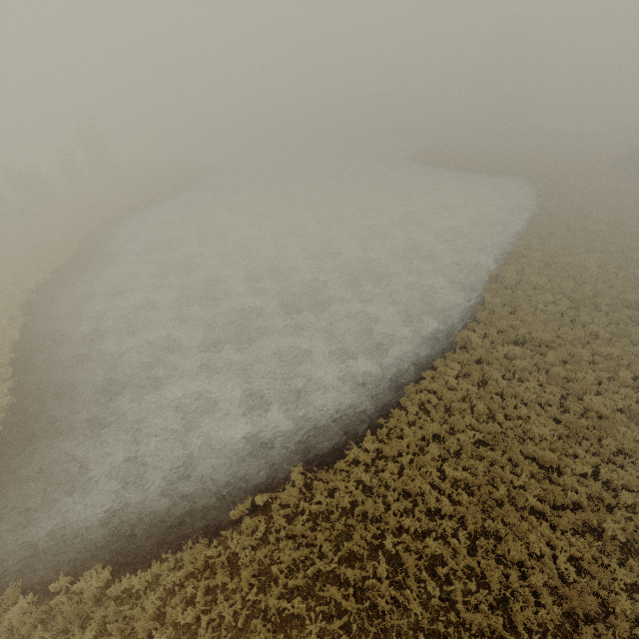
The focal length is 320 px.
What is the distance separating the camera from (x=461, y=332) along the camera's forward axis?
16219 mm

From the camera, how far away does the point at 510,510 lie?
966 cm

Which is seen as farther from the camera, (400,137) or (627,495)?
(400,137)

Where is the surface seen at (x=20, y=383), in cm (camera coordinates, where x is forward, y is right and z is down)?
(1553, -1454, 313)

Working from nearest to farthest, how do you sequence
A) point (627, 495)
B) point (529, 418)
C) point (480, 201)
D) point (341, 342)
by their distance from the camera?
point (627, 495) → point (529, 418) → point (341, 342) → point (480, 201)

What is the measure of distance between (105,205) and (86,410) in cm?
3098

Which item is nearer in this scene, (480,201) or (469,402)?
(469,402)

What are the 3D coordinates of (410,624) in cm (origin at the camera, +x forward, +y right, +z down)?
(819, 234, 782)

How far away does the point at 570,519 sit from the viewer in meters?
9.66

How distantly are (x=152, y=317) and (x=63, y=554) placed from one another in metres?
12.6

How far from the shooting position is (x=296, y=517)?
33.4ft

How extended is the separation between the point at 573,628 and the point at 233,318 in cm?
1813

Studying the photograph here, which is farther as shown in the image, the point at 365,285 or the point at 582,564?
the point at 365,285

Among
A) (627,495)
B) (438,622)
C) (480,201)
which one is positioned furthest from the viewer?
(480,201)

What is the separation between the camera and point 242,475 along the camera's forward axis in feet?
37.9

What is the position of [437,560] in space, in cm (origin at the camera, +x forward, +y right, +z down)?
(924, 342, 697)

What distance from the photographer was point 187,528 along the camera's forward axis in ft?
33.5

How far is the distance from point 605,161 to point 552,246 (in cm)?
3239
